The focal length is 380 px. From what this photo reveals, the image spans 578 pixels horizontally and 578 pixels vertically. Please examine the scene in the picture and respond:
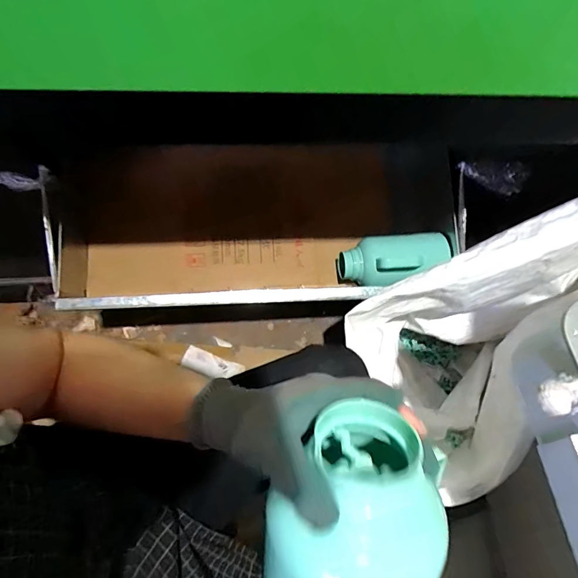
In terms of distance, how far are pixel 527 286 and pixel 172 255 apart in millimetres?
728

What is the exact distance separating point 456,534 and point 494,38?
100.7 cm

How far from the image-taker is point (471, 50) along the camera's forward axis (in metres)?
0.456

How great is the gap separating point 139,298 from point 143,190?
21.5 cm

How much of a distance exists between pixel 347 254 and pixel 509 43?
446mm

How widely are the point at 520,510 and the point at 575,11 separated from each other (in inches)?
36.91

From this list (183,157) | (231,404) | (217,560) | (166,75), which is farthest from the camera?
(183,157)

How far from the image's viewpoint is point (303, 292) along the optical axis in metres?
0.752

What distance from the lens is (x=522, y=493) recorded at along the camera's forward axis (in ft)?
2.845

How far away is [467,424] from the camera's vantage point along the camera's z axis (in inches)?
32.42

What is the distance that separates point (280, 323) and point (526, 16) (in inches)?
28.65

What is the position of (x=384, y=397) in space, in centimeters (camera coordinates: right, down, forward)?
(6.9, 7.8, 27.7)

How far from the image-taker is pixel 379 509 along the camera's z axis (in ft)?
0.754

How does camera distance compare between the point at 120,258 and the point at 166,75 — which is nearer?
the point at 166,75

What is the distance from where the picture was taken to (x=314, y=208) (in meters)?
0.916

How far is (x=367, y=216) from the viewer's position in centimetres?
98.0

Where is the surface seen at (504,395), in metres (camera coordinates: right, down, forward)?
(0.421, 0.208, 0.751)

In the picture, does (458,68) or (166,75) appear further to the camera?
(458,68)

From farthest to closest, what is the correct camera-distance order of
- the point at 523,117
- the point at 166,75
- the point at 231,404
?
the point at 523,117, the point at 166,75, the point at 231,404

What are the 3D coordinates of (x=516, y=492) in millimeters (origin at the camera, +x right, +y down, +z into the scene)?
(519, 463, 875)

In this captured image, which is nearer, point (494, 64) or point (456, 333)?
point (494, 64)

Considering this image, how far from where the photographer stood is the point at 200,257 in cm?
85.7

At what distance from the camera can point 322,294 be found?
0.756 m
